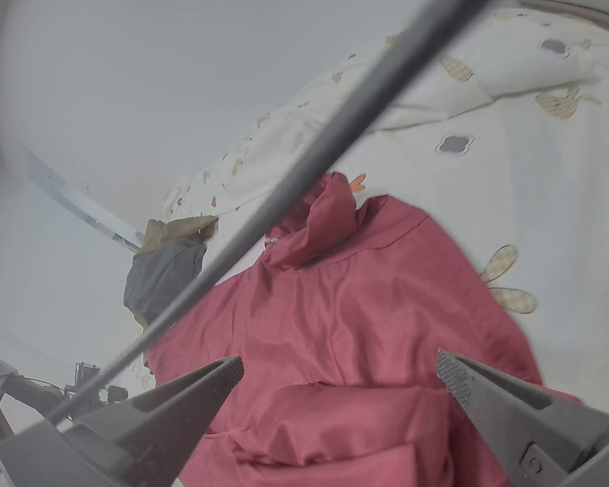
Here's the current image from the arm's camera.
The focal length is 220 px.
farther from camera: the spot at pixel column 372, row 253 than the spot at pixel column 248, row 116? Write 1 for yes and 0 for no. 0
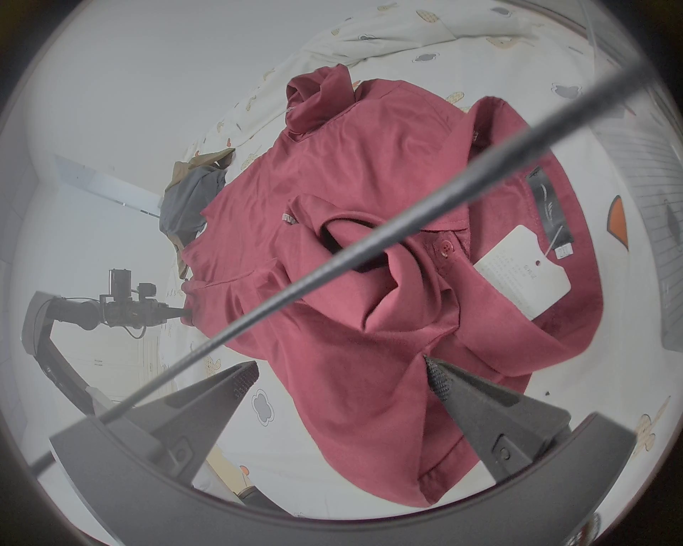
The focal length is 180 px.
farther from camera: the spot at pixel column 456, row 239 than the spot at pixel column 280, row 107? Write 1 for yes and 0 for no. 0
